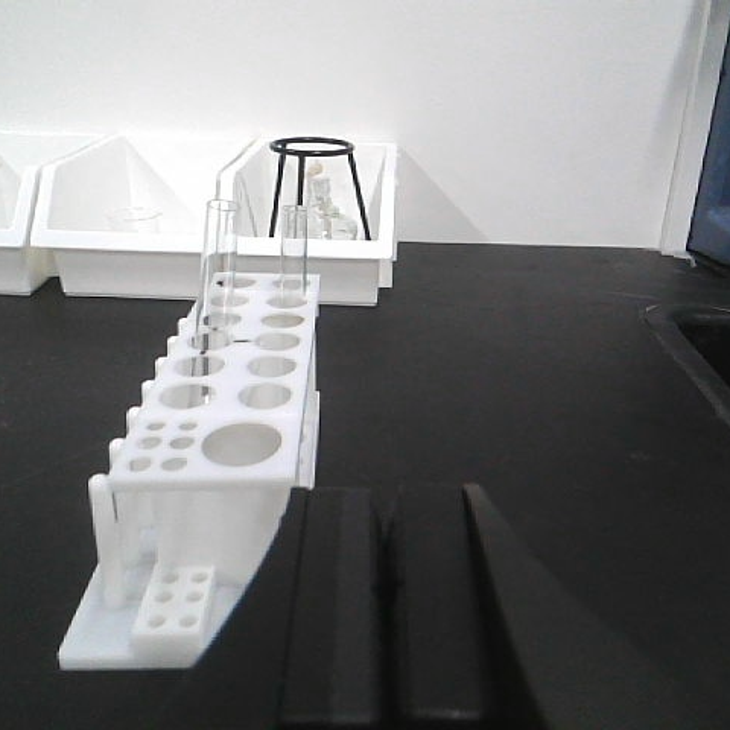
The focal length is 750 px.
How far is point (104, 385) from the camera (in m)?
0.529
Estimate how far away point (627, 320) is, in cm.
66.9
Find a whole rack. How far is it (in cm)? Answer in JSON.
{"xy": [222, 443], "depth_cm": 30.3}
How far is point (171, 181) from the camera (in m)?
0.837
